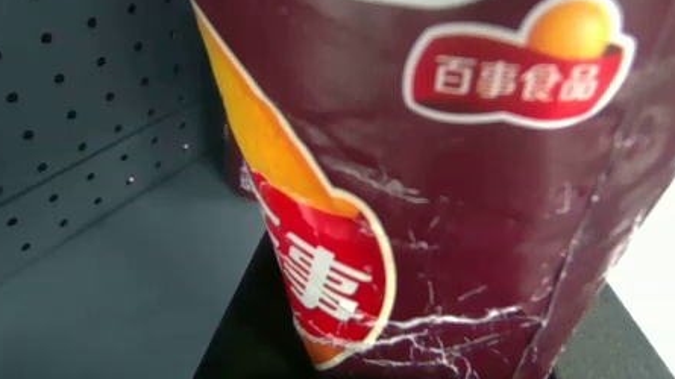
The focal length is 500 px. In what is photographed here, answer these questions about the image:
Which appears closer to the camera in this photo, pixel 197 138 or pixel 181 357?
pixel 181 357

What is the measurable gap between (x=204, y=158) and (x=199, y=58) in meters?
0.09

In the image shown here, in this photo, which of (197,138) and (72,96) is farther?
(197,138)

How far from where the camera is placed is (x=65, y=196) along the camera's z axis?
1.082 feet

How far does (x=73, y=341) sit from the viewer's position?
0.30 meters

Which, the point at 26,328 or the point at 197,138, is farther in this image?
the point at 197,138

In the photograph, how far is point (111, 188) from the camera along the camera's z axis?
357mm

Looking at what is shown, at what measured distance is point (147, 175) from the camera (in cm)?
37.9

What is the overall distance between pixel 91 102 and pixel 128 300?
4.90 inches

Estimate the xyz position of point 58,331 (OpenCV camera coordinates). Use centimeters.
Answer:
(-16.1, 8.2, 29.9)

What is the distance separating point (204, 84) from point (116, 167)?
0.09 metres

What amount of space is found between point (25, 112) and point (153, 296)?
0.13m

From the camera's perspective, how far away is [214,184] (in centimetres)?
39.6

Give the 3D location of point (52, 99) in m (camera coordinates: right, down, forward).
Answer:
(-0.161, -0.051, 0.288)

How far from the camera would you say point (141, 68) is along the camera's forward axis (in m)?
0.33

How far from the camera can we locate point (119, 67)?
31.4 cm

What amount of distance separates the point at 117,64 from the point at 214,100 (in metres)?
0.09

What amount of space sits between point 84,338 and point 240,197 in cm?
14.1

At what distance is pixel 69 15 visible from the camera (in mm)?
271

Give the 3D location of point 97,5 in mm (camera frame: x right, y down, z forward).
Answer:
(-133, -103, 281)

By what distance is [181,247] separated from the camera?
1.151ft
